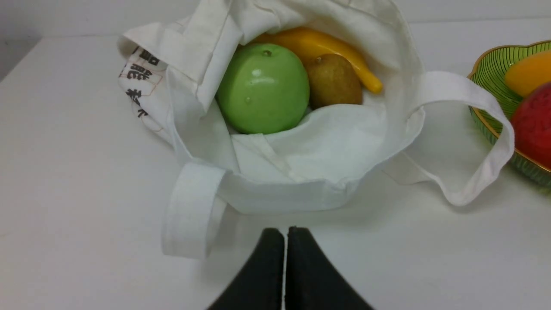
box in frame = No
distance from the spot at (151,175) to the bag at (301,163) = 13 centimeters
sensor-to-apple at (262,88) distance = 31 centimeters
